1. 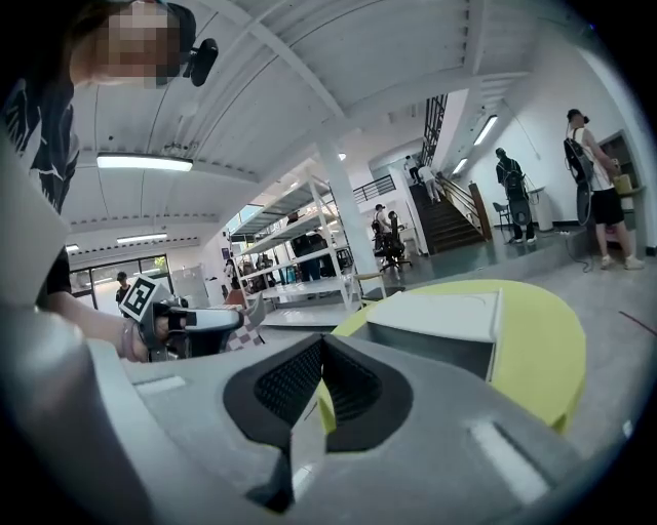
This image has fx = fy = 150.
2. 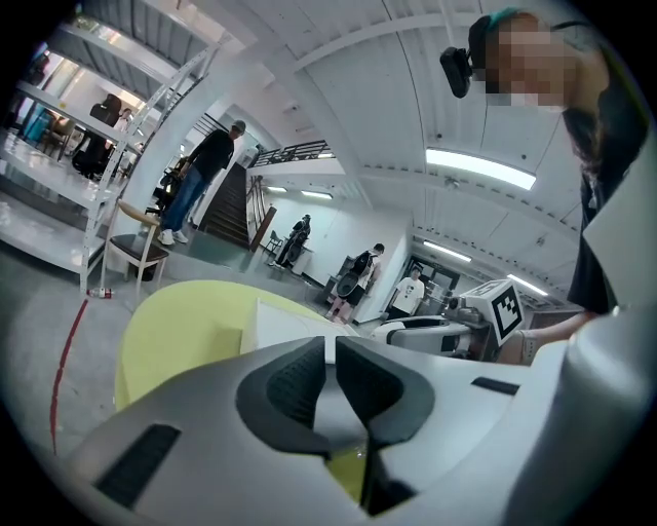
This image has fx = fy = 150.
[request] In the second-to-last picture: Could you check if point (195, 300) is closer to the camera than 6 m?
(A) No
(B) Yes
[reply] (B) Yes
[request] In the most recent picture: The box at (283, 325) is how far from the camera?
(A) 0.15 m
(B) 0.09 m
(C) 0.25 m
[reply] (C) 0.25 m
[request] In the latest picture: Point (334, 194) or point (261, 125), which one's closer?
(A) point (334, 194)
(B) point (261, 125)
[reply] (A) point (334, 194)
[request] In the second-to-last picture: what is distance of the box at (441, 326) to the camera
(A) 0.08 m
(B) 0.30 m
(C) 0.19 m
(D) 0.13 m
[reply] (C) 0.19 m
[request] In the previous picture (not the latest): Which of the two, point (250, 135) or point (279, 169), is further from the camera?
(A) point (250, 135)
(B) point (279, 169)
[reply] (B) point (279, 169)
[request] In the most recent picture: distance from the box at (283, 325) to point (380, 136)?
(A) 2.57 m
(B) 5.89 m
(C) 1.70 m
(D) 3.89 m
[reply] (A) 2.57 m
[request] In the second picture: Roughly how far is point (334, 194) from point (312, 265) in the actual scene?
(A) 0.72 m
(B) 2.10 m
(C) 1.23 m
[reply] (B) 2.10 m
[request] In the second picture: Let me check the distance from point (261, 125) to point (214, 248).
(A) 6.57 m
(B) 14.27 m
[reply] (A) 6.57 m
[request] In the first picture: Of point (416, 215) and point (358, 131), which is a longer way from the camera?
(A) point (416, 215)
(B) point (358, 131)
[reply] (B) point (358, 131)
